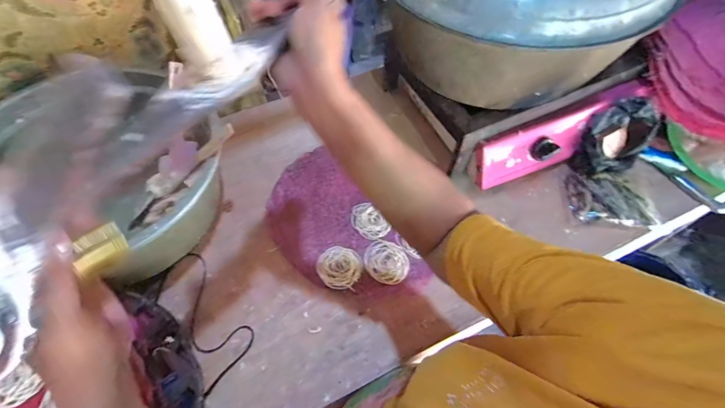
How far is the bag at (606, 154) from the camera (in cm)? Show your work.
Endpoints: (627, 97), (627, 226)
Actual size ≈ 24.2 cm
Size in the image = 226 - 97 = 129 px
Focal length ≈ 350 px
Distance from the camera = focal length × actual size / size in the image = 350 × 24.2 / 129 = 65.7 cm
